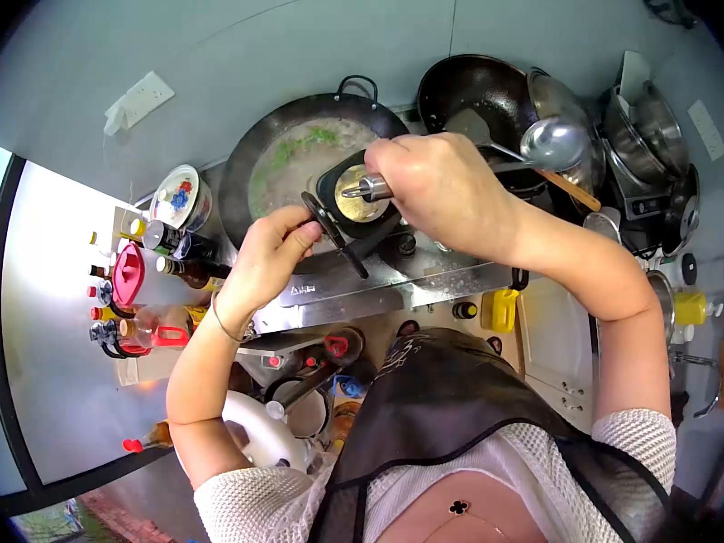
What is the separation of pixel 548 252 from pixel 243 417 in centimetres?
71.3

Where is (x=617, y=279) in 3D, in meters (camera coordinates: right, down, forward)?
(0.210, 0.004, 0.156)

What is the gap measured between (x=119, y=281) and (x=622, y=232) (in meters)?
1.23

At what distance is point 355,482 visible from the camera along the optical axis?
0.19m

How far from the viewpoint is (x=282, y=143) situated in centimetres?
55.0

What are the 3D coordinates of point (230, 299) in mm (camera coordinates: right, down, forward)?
(-115, 24, 224)

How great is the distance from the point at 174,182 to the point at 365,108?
522 millimetres

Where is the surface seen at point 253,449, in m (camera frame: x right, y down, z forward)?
(-0.268, 0.439, 0.547)

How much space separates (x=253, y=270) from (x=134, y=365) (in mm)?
793

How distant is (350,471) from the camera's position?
0.693 ft

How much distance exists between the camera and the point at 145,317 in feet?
1.39

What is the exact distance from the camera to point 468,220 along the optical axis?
158mm

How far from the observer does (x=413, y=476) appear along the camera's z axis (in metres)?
0.18

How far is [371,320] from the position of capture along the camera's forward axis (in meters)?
1.33

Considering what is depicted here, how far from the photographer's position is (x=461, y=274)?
0.58m

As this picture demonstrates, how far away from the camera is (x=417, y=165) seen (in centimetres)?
14.7
